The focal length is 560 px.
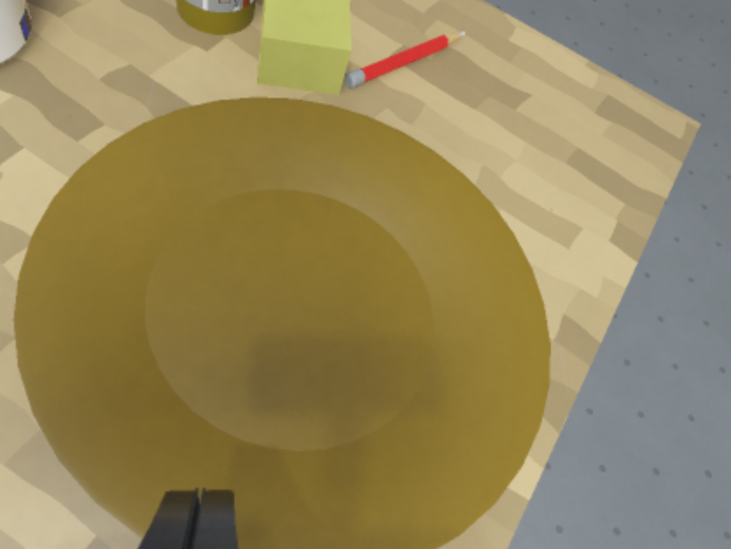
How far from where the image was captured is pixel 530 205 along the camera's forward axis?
0.337 m

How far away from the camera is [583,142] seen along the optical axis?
37.6cm

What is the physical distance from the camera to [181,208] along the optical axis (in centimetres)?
26.7

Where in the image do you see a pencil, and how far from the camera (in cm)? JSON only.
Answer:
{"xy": [399, 60], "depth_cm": 36.1}

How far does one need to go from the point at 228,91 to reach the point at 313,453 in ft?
0.689

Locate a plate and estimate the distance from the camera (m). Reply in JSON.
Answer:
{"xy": [284, 334], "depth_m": 0.250}

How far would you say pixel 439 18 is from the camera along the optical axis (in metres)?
0.405

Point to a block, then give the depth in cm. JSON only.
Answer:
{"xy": [305, 14], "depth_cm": 32.4}

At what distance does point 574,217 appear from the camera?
34.1cm

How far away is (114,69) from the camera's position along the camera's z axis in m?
0.309

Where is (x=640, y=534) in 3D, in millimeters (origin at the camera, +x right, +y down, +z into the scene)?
(117, 113, 253)

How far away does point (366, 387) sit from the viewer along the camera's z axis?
24.8 cm

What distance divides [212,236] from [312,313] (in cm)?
6.1

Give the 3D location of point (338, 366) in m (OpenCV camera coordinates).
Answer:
(-0.013, 0.041, 0.250)

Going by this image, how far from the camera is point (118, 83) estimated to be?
0.304m
